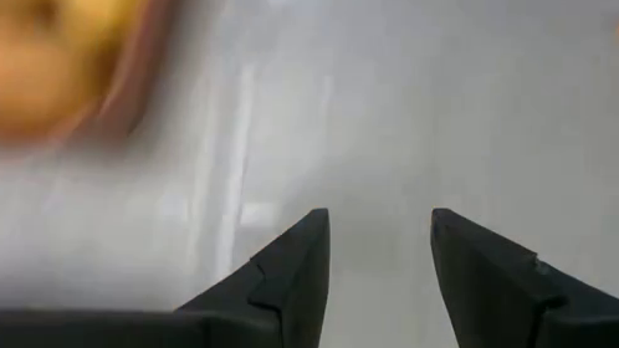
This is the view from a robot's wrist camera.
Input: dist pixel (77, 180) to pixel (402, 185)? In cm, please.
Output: 19.6 cm
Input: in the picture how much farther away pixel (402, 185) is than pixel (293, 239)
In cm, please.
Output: 16.5 cm
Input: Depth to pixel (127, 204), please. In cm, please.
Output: 25.0 cm
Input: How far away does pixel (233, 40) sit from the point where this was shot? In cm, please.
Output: 25.7 cm
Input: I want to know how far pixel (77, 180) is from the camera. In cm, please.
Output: 25.1 cm
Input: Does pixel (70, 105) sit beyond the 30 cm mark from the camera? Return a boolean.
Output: false
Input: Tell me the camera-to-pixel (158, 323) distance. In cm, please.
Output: 3.6 cm
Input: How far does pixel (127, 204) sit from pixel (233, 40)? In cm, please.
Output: 11.9 cm
